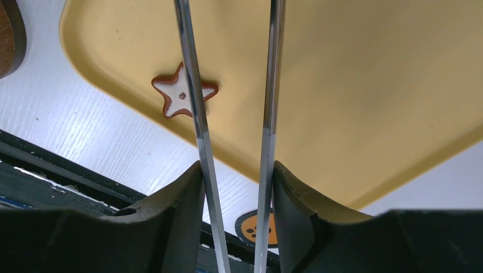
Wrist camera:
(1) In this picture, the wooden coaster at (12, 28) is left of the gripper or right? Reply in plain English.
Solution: Horizontally, the wooden coaster at (12, 28) is offset from the gripper to the left.
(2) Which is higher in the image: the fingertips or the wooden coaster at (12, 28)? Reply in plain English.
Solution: In the image, the wooden coaster at (12, 28) appears higher than the fingertips.
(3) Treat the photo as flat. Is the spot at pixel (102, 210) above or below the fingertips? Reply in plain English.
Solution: In the photo, the spot at pixel (102, 210) is below the fingertips.
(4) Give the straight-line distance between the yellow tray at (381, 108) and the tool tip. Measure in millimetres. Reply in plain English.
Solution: The gap between the jaw tips and the yellow tray at (381, 108) is about 137 mm.
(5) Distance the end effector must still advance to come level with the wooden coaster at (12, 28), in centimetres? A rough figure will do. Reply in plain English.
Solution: The forward distance from the fingertips along the gripper's pointing direction to the wooden coaster at (12, 28) is 8 cm.
